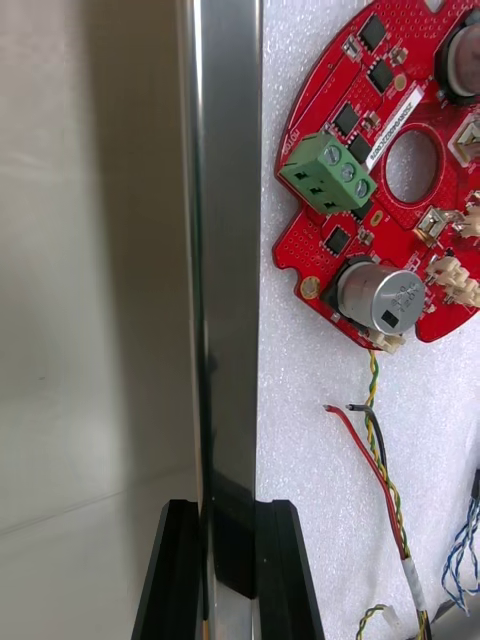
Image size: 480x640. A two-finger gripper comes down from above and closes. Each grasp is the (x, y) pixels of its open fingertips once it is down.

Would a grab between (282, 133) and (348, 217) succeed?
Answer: Yes

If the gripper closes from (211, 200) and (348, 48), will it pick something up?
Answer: No

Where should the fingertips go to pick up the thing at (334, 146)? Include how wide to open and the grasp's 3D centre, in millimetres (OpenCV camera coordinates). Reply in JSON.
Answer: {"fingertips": [[282, 223], [355, 131]], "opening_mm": 35, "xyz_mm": [26, -42, 116]}

